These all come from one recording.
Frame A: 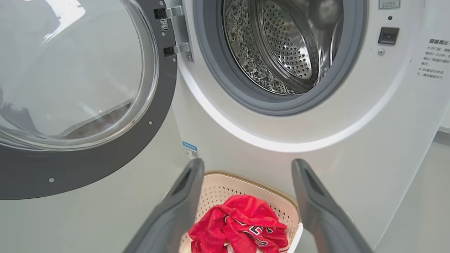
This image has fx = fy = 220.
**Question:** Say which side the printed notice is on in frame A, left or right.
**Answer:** right

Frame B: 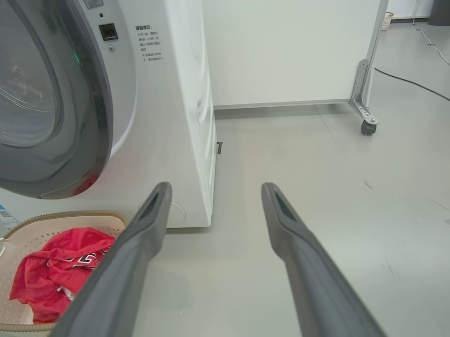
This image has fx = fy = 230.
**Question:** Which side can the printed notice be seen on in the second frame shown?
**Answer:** left

